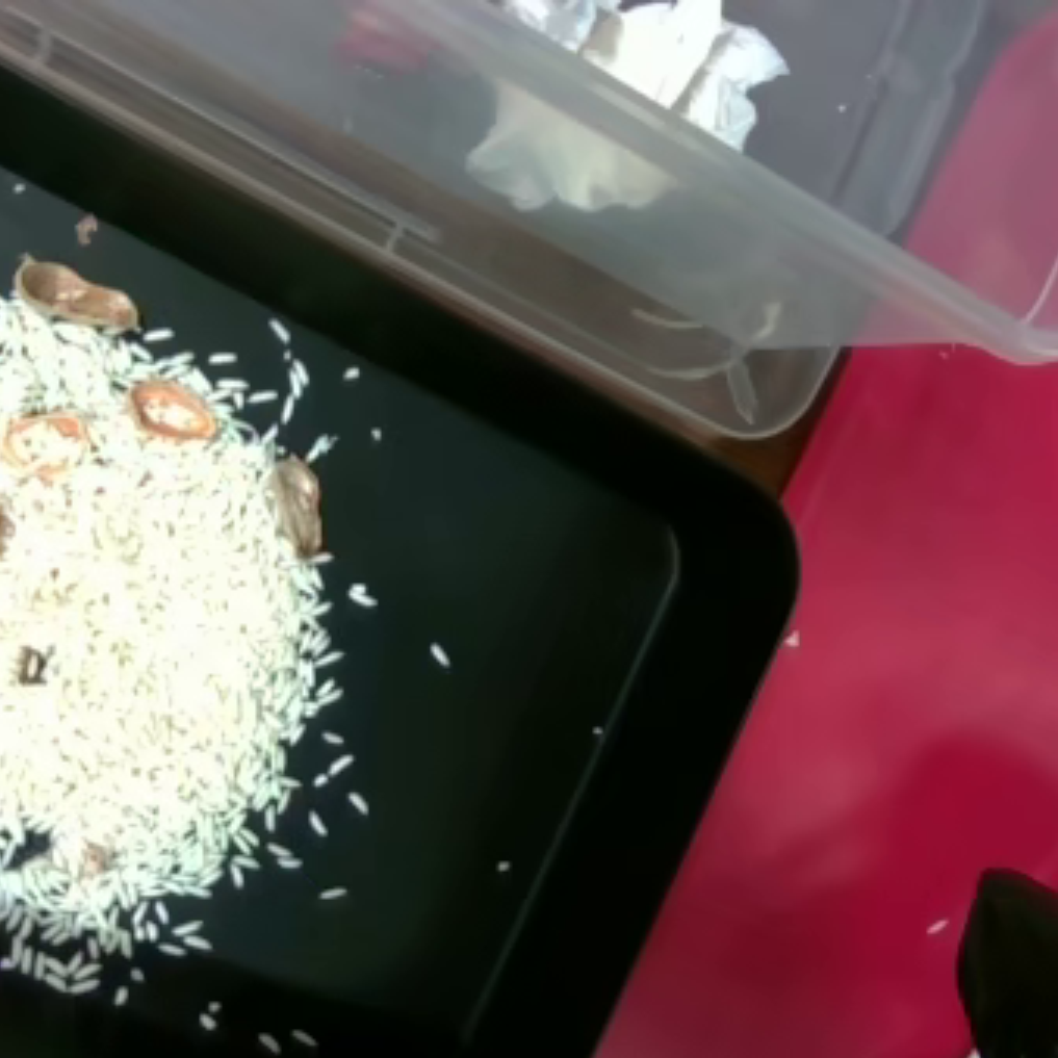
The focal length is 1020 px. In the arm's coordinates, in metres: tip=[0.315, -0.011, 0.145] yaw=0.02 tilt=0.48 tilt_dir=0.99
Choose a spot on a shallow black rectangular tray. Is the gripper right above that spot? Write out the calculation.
Shallow black rectangular tray: at (563, 550)
Where the gripper would land: (290, 665)
Offset right in the picture ≈ 0.070 m
Offset up in the picture ≈ 0.028 m
Picture right, in the arm's axes = (cos(yaw), sin(yaw)) = (cos(0.02), sin(0.02)) = (1.000, 0.020)
Picture up, in the arm's axes = (-sin(yaw), cos(yaw)) = (-0.020, 1.000)
Move = offset right × picture right + offset up × picture up = 0.070 × (1.000, 0.020) + 0.028 × (-0.020, 1.000) = (0.069, 0.029) m
New position = tip + move = (0.315, -0.011) + (0.069, 0.029) = (0.384, 0.018) m
Distance to move = √(0.069² + 0.029²) = 0.075 m
Lined up (within 0.02 m)? 0.075 ≥ 0.02, so no
